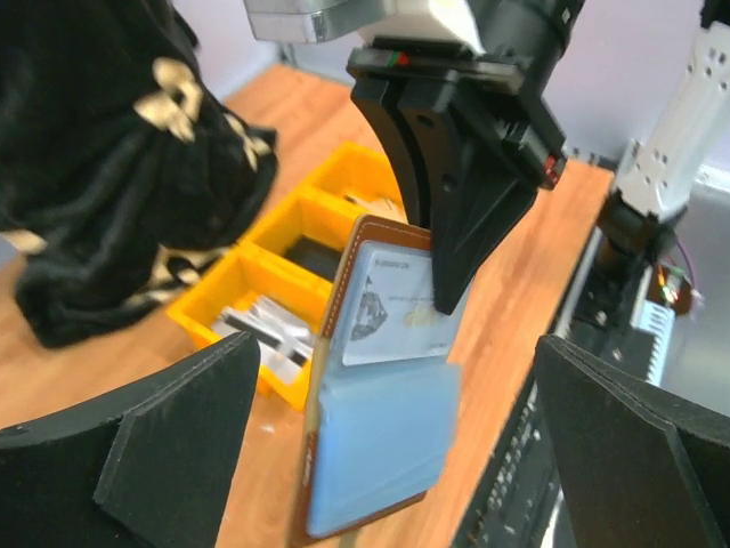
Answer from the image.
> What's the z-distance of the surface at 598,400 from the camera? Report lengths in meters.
Somewhere near 0.095 metres.
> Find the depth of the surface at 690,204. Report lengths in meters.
I'd estimate 0.738 metres.
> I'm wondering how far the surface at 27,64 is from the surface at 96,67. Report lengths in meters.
I'd say 0.058 metres.
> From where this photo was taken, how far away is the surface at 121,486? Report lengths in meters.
0.079 metres, roughly.
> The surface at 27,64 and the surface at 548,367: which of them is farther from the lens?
The surface at 27,64 is further away.
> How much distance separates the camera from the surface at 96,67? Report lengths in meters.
Roughly 0.513 metres.
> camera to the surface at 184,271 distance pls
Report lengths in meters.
Maybe 0.664 metres.
